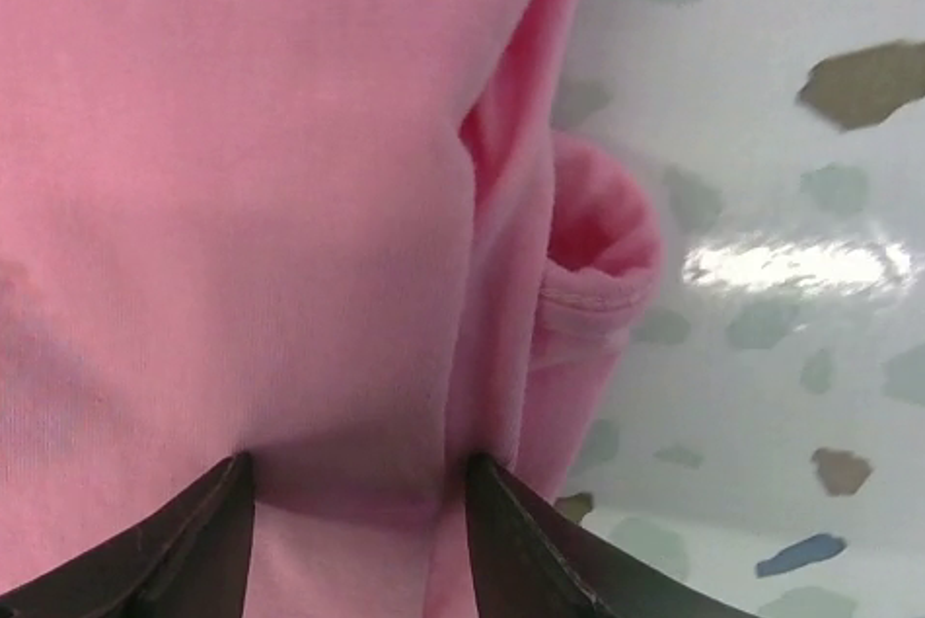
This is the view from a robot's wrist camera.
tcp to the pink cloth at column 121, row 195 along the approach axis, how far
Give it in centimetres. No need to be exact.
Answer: 2
